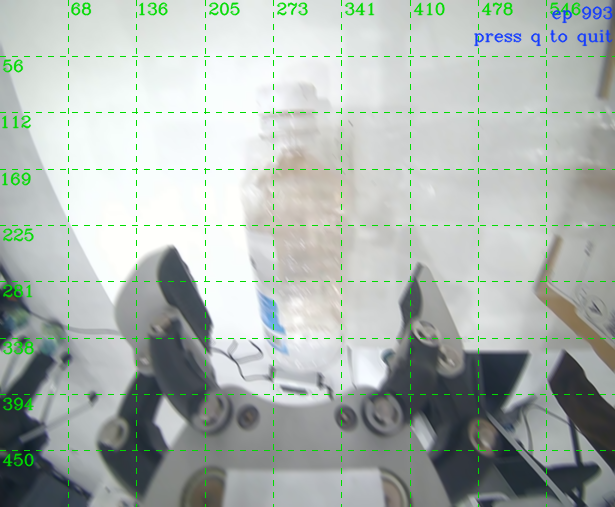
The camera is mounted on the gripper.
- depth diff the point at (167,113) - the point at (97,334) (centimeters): -111.2
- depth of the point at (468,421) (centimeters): 6.4
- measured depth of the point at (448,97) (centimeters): 12.9
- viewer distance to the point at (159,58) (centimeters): 13.4
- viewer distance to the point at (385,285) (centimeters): 19.9
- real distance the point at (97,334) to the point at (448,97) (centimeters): 177.7
